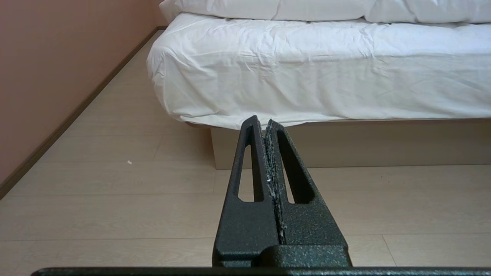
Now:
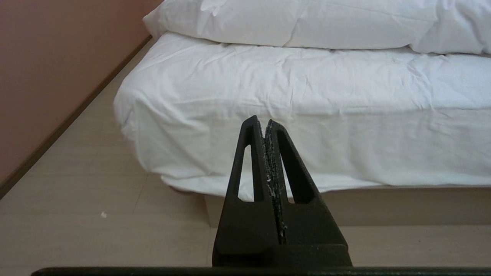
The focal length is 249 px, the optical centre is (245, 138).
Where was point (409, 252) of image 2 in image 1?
[373, 184]
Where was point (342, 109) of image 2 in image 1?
[310, 57]
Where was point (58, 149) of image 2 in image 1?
[85, 117]
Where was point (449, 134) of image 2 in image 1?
[387, 76]
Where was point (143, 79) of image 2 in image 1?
[169, 40]
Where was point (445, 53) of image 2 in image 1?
[389, 22]
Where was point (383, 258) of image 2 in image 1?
[352, 188]
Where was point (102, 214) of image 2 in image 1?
[128, 161]
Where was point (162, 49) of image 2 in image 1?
[180, 22]
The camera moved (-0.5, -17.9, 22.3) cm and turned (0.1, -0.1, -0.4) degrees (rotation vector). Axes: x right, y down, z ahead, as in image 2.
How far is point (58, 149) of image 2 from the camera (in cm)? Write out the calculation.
Same point in image 1: (85, 117)
Lens distortion: small
Corrected for the turn = (85, 117) rotated by (-0.1, 0.1, 0.4) degrees = (86, 116)
Disparity in y = 116 - 149 = -33 px
Pixels from centre = 116 - 138 = -22 px
Depth = (focal length * move down - pixels from centre * move ahead) / disparity = (249 * (-17.9) - (-22) * 22.3) / (-33) = (-4457.1 - (-490.6)) / (-33) = -3966.5 / (-33) = 120.2 cm
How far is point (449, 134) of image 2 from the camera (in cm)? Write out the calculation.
Same point in image 1: (387, 76)
Lens distortion: small
Corrected for the turn = (387, 76) rotated by (-0.1, 0.1, 0.4) degrees = (388, 77)
Disparity in x = 388 - 449 = -61 px
Pixels from centre = 388 - 245 = 143 px
Depth = (focal length * move right - pixels from centre * move ahead) / disparity = (249 * (-0.5) - 143 * 22.3) / (-61) = (-124.5 - 3188.9) / (-61) = -3313.4 / (-61) = 54.3 cm
